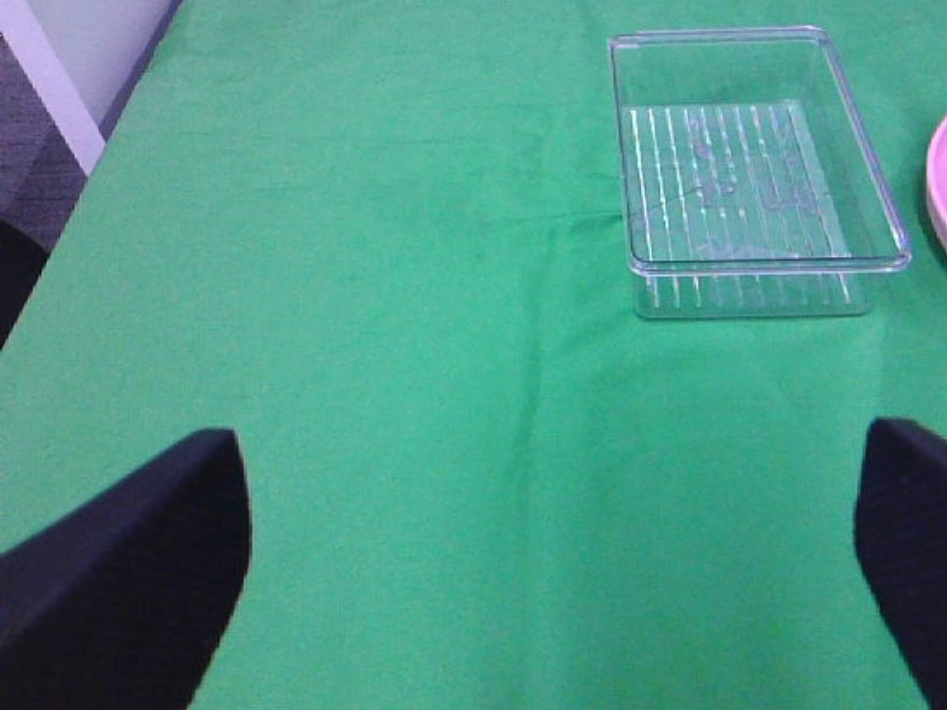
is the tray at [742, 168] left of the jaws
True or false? false
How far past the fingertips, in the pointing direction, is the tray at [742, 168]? approximately 0.397 metres
